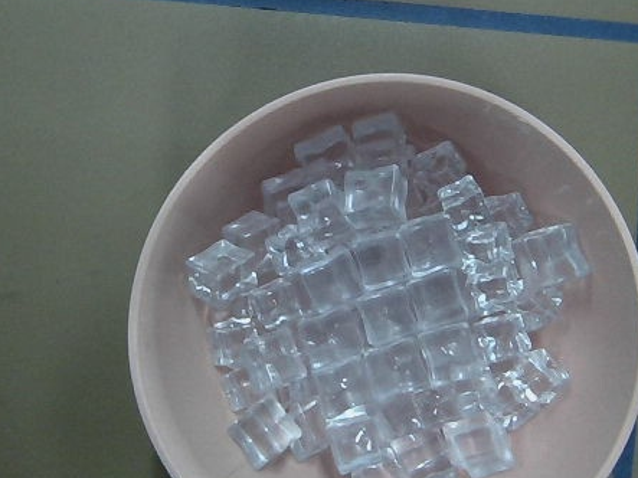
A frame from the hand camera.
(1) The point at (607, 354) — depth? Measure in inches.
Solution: I'd estimate 11.0in.
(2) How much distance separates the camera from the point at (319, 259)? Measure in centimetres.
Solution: The camera is 29.9cm from the point at (319, 259).
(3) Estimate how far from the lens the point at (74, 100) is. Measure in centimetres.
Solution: That's 35.8cm.
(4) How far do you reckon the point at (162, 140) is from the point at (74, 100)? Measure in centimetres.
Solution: Estimated: 5.2cm.
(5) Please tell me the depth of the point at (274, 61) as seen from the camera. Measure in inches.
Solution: The camera is 14.0in from the point at (274, 61).
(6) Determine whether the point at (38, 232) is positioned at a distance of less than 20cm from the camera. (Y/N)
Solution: N.
